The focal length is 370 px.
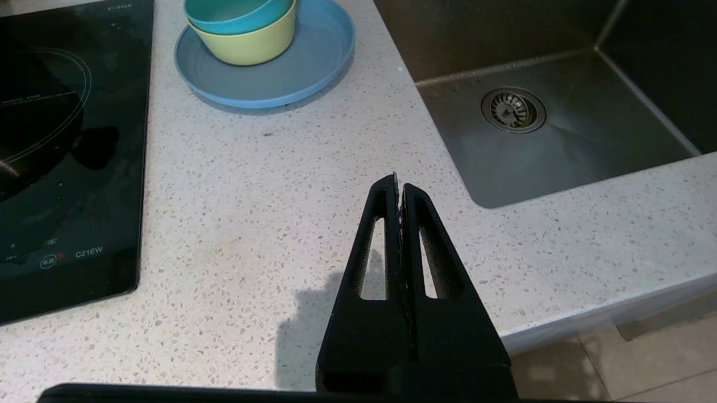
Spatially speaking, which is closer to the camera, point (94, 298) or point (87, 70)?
point (94, 298)

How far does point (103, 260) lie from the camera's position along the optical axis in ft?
0.894

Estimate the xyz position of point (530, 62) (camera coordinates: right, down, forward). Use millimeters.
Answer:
(338, -274, 724)

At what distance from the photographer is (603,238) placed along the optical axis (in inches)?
10.96

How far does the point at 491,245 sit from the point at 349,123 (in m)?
0.170

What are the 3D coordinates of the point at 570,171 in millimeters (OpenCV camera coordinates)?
(341, -48, 589)

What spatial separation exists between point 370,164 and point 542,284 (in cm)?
16.3

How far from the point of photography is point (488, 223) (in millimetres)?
288

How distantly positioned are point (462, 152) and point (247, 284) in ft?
1.494

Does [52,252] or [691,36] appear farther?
[691,36]

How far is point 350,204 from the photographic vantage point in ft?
0.984

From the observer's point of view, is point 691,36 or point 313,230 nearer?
point 313,230

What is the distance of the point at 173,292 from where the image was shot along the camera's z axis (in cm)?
26.1

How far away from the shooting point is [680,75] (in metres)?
0.597

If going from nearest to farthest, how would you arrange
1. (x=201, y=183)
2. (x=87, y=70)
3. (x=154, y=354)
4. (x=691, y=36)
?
(x=154, y=354)
(x=201, y=183)
(x=87, y=70)
(x=691, y=36)

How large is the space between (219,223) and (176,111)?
5.61 inches

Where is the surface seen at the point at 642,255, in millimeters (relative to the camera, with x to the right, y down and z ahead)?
(210, 40, 269)

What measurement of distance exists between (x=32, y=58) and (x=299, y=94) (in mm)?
326

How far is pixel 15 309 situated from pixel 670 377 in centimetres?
131.8

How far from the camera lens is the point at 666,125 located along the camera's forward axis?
0.628m

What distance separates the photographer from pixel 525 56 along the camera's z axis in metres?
0.731

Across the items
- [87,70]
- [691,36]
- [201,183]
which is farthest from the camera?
[691,36]

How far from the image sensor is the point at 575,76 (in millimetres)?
698
